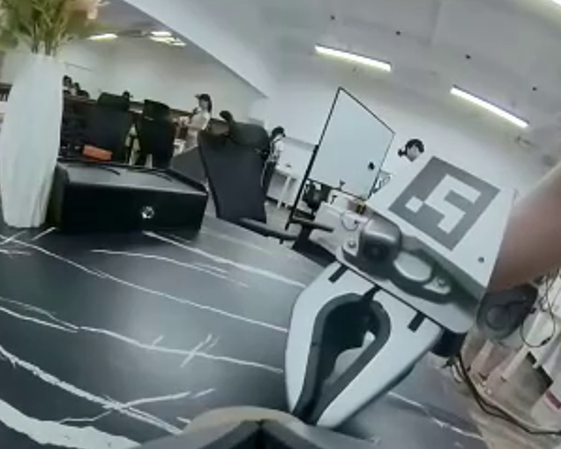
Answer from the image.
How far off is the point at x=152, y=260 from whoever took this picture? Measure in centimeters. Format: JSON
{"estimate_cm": 33.3}
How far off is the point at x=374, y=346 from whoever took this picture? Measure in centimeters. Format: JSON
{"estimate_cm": 16.1}
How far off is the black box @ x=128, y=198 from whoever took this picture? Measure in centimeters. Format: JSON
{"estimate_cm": 36.7}
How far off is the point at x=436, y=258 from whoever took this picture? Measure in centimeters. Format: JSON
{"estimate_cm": 16.5}
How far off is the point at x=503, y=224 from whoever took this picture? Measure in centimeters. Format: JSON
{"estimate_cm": 14.3}
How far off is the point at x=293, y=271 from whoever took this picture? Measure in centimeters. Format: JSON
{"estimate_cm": 48.1}
